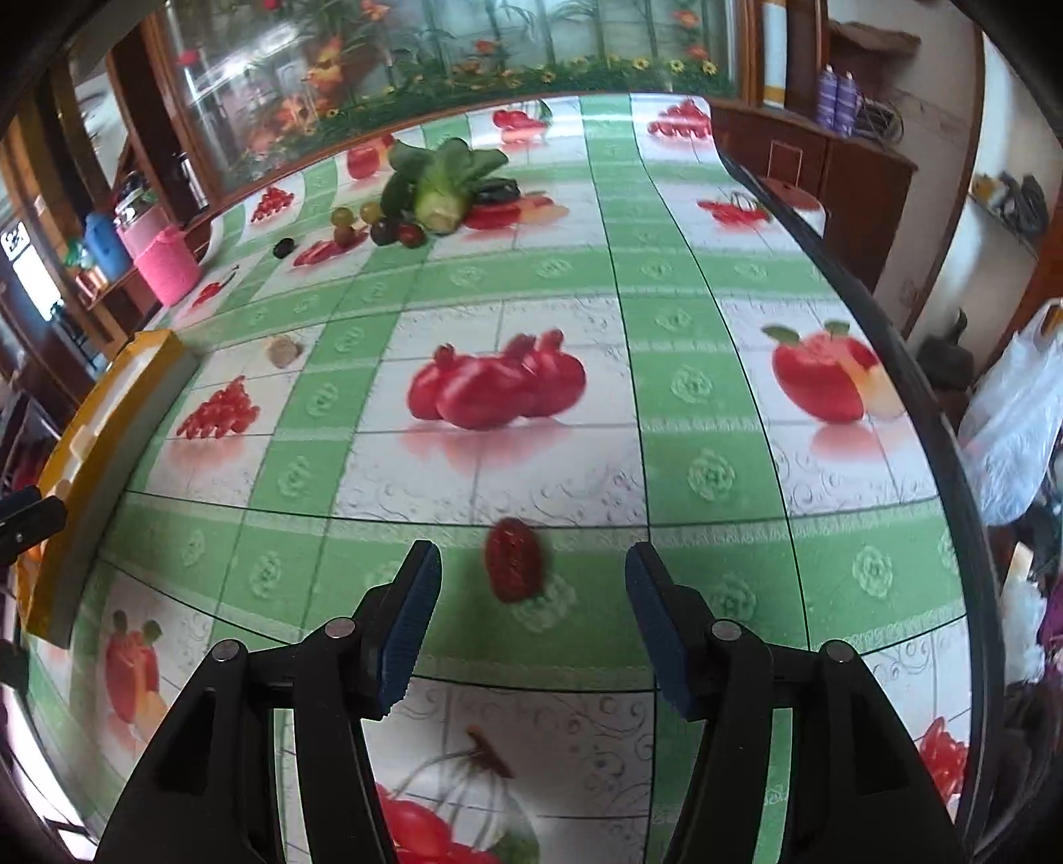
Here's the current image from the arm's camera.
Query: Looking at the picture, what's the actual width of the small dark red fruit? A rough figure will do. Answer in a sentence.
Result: A grasp on the small dark red fruit requires a jaw opening of about 2 cm.
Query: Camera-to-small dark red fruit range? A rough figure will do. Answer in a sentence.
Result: The estimated depth of the small dark red fruit from the camera is 14 cm.
